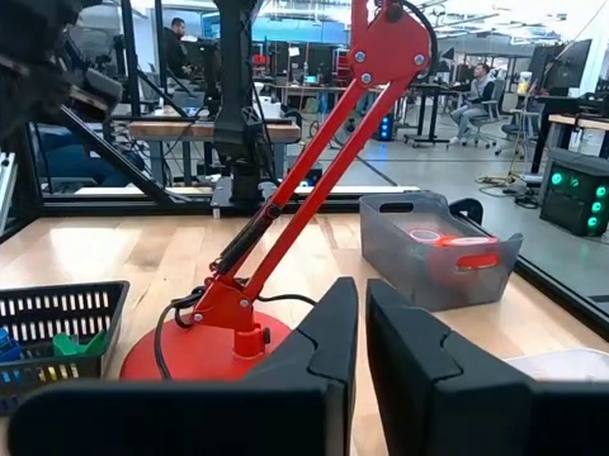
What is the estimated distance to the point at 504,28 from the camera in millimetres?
4275

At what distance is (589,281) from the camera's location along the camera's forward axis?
2259 millimetres

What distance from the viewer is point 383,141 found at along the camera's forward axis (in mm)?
5376

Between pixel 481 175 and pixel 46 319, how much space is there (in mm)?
4269

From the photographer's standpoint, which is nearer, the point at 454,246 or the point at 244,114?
the point at 454,246

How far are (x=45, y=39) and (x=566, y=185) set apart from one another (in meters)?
3.460

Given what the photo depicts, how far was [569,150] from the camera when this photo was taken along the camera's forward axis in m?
3.455

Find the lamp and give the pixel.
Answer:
(253, 304)

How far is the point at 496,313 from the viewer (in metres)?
0.455

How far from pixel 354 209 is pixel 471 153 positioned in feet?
15.514

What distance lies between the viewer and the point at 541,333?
1.374 ft

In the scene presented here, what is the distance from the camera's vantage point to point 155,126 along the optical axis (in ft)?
6.088

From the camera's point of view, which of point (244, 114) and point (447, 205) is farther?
point (244, 114)

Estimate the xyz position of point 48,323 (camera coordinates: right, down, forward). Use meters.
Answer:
(-0.232, 0.087, 0.384)

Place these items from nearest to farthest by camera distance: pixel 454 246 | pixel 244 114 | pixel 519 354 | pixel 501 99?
pixel 519 354, pixel 454 246, pixel 244 114, pixel 501 99

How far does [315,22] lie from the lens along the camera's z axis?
3966mm

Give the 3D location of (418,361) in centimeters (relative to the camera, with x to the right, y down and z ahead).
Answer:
(1.8, 2.1, 6.5)

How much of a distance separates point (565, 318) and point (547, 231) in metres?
2.980
